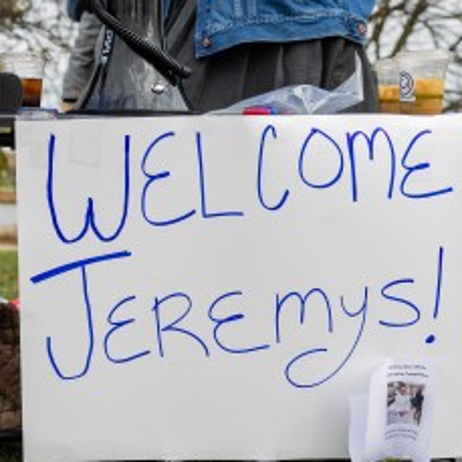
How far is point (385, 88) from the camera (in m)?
2.318
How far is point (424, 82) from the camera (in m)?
2.232
